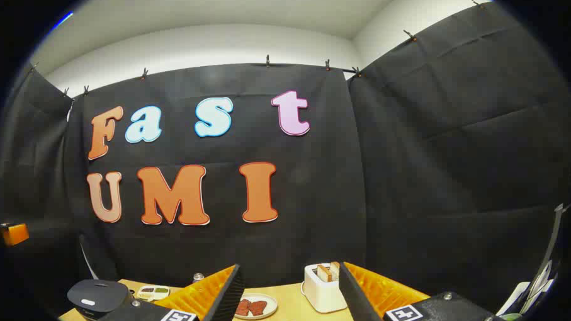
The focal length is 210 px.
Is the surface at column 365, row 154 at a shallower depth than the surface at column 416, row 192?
no
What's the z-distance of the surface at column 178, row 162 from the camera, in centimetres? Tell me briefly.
85 centimetres.
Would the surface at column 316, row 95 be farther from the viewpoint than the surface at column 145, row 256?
yes
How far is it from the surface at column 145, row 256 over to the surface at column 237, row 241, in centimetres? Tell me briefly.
That's roughly 52 centimetres.
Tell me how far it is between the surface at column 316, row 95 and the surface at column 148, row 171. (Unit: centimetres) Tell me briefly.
About 100 centimetres, straight-line.
